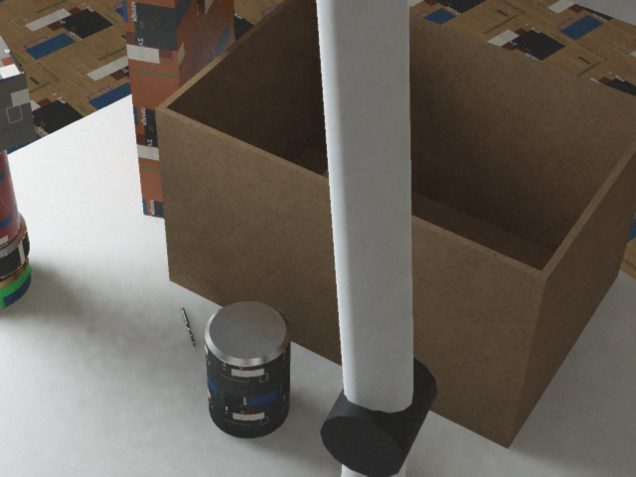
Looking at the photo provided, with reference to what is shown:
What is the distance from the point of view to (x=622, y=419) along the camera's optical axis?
3.695 ft

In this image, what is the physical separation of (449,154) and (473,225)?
0.083 metres

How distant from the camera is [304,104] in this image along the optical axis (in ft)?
4.377

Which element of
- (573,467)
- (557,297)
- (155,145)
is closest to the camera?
(557,297)

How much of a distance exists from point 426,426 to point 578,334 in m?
0.189

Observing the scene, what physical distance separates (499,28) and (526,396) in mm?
1984

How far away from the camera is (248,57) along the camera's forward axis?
1.182m

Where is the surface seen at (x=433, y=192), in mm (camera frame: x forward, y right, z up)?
(1323, 125, 50)

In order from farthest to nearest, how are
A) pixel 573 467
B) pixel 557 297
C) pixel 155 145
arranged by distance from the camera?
pixel 155 145
pixel 573 467
pixel 557 297

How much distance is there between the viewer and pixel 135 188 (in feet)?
4.382

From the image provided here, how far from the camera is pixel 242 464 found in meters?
1.080

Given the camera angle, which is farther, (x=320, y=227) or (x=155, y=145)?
(x=155, y=145)

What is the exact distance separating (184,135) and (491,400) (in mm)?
358

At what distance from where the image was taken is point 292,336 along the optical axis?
1.178 metres

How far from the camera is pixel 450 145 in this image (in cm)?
126.8

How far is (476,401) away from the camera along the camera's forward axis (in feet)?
3.553

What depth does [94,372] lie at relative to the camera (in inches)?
45.28

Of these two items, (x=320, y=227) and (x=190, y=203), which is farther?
(x=190, y=203)

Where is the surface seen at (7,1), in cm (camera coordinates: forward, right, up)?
(295.8, -75.3, 57.4)

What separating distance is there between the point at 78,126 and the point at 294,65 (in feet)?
0.954

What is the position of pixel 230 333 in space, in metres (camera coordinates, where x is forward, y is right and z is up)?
(1.043, -0.075, -0.081)

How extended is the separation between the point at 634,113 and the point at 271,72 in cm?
36.1
